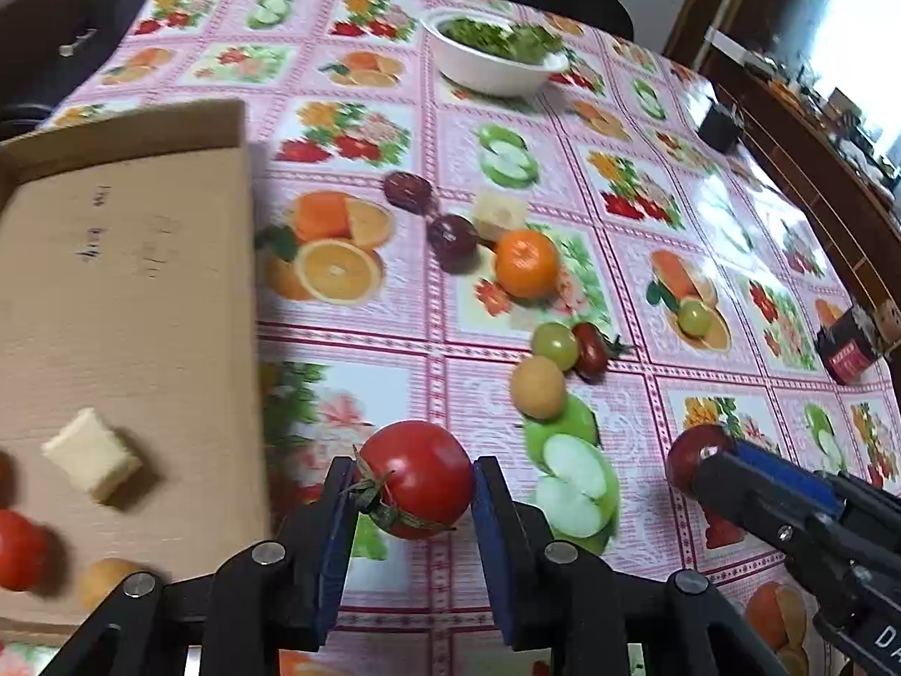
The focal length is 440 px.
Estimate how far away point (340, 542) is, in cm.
9.1
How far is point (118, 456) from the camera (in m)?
0.128
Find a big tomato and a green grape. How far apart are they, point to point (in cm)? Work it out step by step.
Big tomato: at (416, 476), depth ≈ 10.6 cm
Green grape: at (556, 344), depth ≈ 20.1 cm
Difference in the image plane ≈ 7.6 cm
Depth difference = 20.1 − 10.6 = 9.5 cm
Straight-line distance = √(difference in the image plane² + depth difference²) = √(7.6² + 9.5²) = 12.2 cm
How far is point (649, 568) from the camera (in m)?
0.164
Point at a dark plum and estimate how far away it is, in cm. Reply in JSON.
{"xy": [689, 451], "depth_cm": 13.0}
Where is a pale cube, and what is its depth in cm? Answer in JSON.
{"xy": [90, 453], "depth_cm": 12.3}
